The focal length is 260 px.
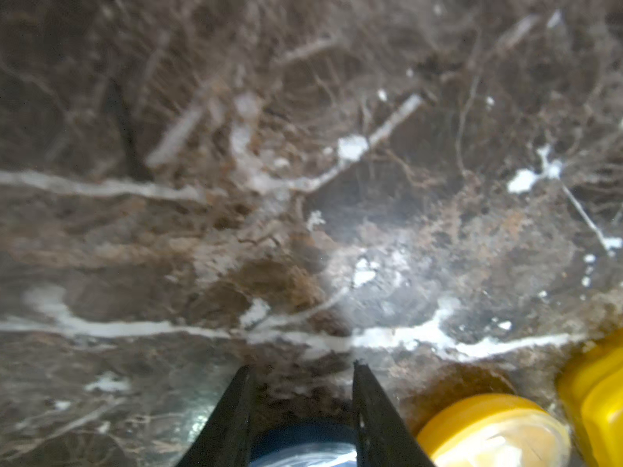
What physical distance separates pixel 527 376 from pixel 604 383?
2.7cm

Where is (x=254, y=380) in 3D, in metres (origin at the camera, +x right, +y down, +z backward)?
(-0.021, 0.051, -0.096)

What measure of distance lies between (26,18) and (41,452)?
126 millimetres

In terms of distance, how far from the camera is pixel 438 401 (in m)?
0.121

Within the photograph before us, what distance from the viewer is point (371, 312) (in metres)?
0.098

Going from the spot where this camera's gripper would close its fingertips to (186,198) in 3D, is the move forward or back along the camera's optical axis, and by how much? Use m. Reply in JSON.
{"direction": "back", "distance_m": 0.022}

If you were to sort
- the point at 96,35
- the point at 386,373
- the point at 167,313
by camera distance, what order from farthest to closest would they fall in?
the point at 386,373 > the point at 167,313 > the point at 96,35

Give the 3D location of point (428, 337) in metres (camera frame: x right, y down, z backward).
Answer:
(0.047, 0.039, -0.108)

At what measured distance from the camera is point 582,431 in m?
0.128

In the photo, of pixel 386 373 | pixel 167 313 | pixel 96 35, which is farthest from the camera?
pixel 386 373

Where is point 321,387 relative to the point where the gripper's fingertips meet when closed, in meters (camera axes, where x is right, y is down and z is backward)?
(0.007, 0.007, -0.009)

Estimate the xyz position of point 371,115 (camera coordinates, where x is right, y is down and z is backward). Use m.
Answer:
(0.017, -0.032, -0.077)

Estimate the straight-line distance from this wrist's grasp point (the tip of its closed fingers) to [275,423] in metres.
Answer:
0.026

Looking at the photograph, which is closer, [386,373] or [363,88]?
[363,88]

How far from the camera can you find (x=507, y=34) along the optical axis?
0.078 meters

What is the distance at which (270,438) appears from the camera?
0.103 metres

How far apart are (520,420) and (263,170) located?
136 mm

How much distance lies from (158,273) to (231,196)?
0.032 metres

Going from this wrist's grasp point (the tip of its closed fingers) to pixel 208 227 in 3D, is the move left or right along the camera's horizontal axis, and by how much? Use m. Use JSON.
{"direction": "left", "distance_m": 0.028}

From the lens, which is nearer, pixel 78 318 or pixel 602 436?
pixel 78 318

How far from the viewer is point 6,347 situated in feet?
0.248

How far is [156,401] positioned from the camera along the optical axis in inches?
3.59

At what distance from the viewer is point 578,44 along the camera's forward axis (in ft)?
0.272

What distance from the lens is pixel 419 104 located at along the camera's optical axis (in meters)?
0.079

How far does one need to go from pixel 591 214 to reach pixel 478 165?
0.186 feet

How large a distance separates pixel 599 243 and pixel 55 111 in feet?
0.617

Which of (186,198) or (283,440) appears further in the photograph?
(283,440)
